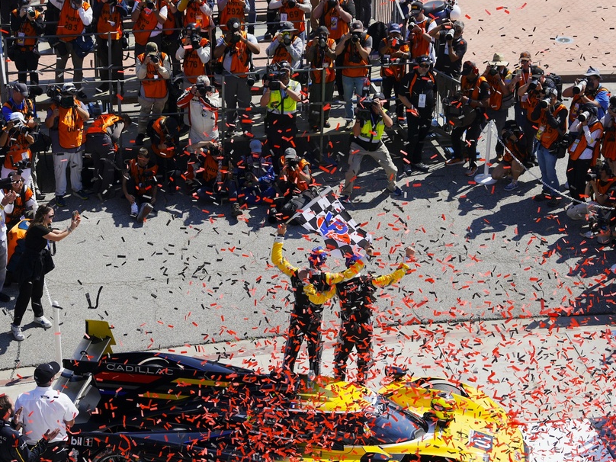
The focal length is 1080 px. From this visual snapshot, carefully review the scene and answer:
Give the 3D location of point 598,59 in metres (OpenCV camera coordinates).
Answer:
(5.62, -3.32, 20.85)

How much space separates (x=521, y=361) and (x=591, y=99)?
17.5 feet

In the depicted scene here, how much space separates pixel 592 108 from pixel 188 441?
28.3 ft

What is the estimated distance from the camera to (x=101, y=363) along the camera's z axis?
410 inches

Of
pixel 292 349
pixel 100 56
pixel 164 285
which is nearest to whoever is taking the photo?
pixel 292 349

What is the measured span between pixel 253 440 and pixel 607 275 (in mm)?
6410

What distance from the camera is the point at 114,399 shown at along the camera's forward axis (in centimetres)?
1032

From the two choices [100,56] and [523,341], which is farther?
[100,56]

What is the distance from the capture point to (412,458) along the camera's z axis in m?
9.69

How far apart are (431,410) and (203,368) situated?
224cm

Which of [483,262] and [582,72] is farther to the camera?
[582,72]

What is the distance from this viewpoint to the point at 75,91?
15831mm

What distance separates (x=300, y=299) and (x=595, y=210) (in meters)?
5.46

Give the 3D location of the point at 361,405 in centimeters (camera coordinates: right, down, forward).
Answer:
(51, 165, 1019)

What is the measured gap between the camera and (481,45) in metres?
21.3

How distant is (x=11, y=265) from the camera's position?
13551mm

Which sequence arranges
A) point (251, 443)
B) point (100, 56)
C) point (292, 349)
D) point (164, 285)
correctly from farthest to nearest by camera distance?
point (100, 56) > point (164, 285) > point (292, 349) > point (251, 443)

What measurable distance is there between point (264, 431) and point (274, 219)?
5.80m

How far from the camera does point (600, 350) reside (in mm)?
12744

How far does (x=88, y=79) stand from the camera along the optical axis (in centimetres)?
1822

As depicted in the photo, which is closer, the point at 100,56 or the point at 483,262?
the point at 483,262

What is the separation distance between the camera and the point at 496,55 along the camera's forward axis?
16965mm

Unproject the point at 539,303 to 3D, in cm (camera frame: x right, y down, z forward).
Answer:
(294, 92, 1371)
